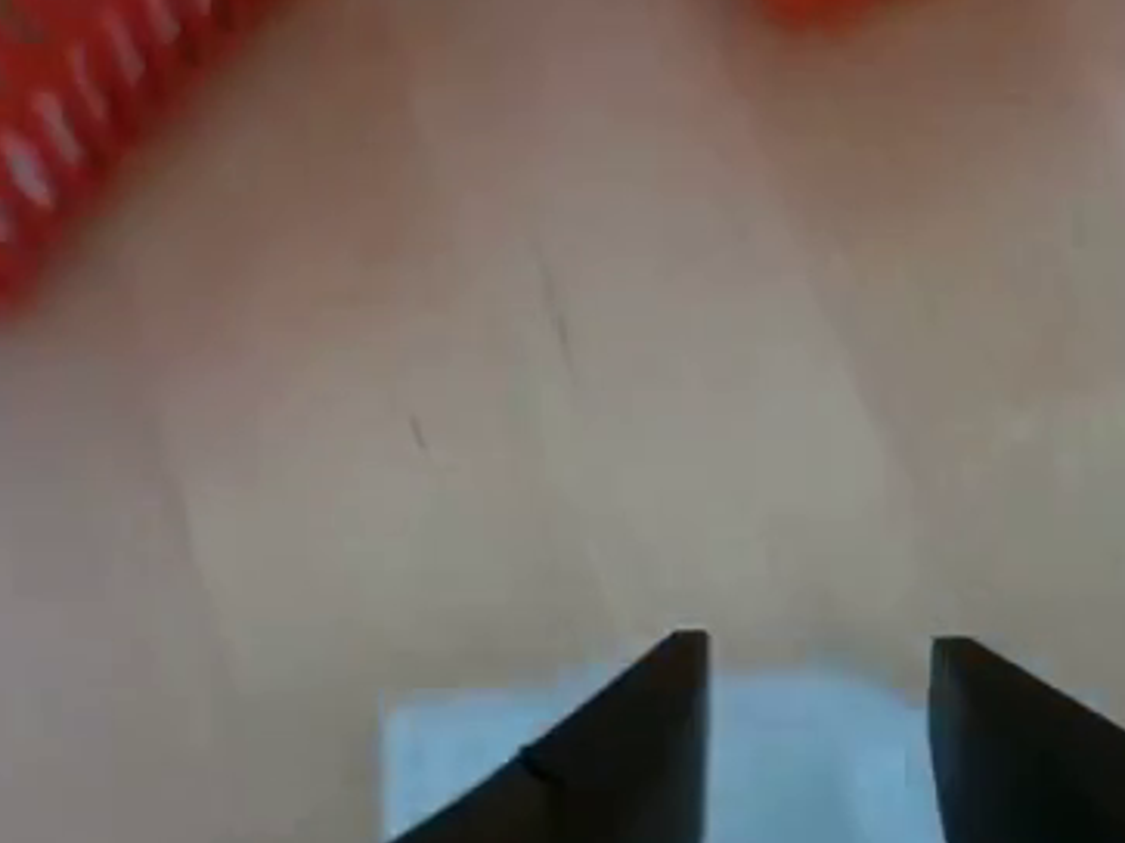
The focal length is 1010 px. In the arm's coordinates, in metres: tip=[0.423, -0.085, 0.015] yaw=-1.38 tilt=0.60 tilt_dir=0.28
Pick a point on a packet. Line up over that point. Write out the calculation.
Packet: pixel (807, 813)
Spot straight below the gripper: (803, 699)
Offset right in the picture ~ -0.001 m
Offset up in the picture ~ -0.014 m
Picture right, in the arm's axes = (cos(yaw), sin(yaw)) = (cos(-1.38), sin(-1.38)) = (0.190, -0.982)
Picture up, in the arm's axes = (-sin(yaw), cos(yaw)) = (0.982, 0.190)
Move = offset right * picture right + offset up * picture up = -0.001 * (0.190, -0.982) + (-0.014) * (0.982, 0.190) = (-0.014, -0.002) m
New position = tip + move = (0.423, -0.085) + (-0.014, -0.002) = (0.409, -0.087) m
Distance to move = sqrt((-0.014)**2 + (-0.002)**2) = 0.014 m
Lined up before the move (within 0.02 m)? 0.014 < 0.02, so yes
